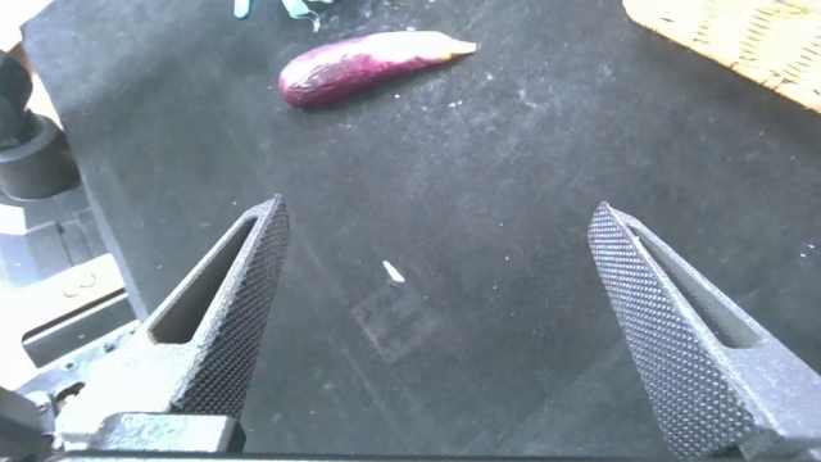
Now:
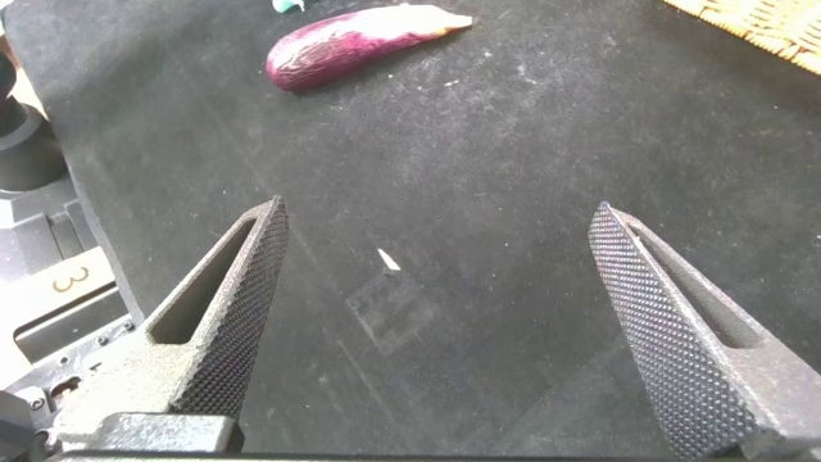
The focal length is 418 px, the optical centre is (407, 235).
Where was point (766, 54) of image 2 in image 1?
[752, 84]
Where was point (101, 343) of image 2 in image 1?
[107, 349]
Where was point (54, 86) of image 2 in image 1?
[71, 98]
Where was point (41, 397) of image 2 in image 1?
[46, 401]
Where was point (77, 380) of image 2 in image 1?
[81, 385]
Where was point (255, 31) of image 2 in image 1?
[269, 52]
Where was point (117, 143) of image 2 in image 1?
[131, 154]
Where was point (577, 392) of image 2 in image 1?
[574, 401]
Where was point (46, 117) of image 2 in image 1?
[62, 128]
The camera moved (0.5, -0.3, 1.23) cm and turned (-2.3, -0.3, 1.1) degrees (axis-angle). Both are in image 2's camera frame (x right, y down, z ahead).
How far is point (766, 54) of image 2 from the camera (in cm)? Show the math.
Match in image 1: (752, 84)
Lens distortion: small
Corrected for the turn = (752, 84) rotated by (2.3, 0.3, -1.1) degrees = (758, 57)
Parallax in x = 758 - 766 = -8 px, too small to triangulate
Estimated depth ≈ 26.3 cm
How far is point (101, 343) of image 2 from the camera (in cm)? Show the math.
Match in image 1: (107, 349)
Lens distortion: small
Corrected for the turn = (107, 349) rotated by (2.3, 0.3, -1.1) degrees = (115, 336)
Parallax in x = 115 - 101 = 14 px
Pixels from centre = 115 - 407 = -292 px
Depth = (focal length · move right - pixels from centre · move ahead) / parallax = (418 · 0.5 - (-292) · 1.23) / 14 = (209 - (-359.16)) / 14 = 568.16 / 14 = 40.6 cm
